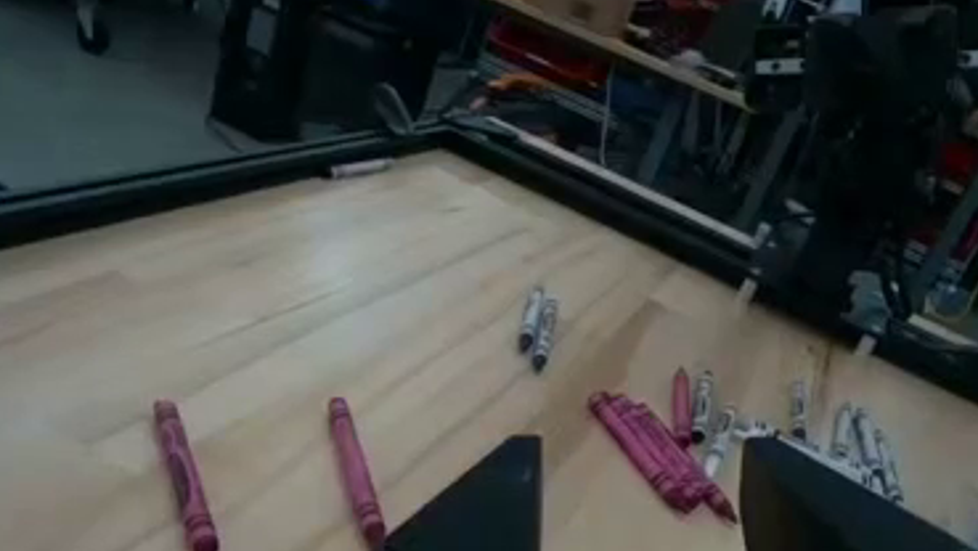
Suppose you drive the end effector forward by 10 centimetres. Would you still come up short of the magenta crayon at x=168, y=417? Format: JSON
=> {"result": true}
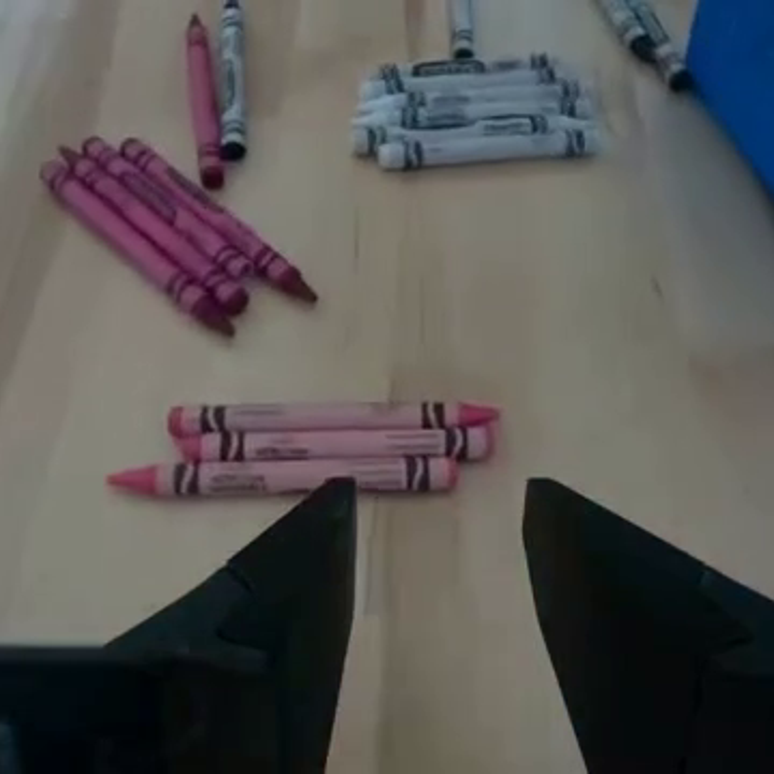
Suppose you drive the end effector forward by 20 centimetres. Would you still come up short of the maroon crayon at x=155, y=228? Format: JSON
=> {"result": false}
